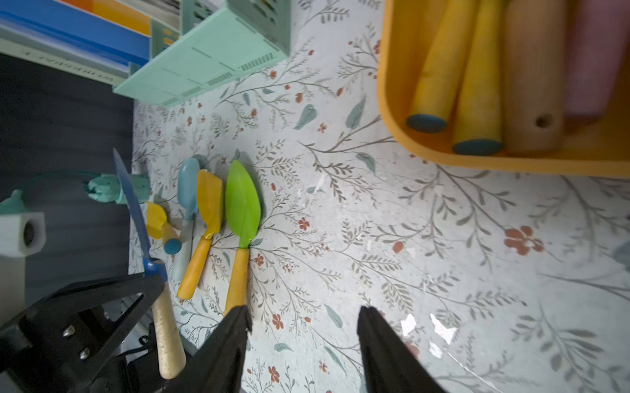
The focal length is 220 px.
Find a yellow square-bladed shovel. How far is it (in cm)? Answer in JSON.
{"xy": [209, 201], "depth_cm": 32.2}
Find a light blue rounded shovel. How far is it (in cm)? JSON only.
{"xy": [188, 185], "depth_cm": 38.3}
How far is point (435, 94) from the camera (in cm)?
13.9
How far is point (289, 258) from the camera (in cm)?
26.7
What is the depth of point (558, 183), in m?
0.14
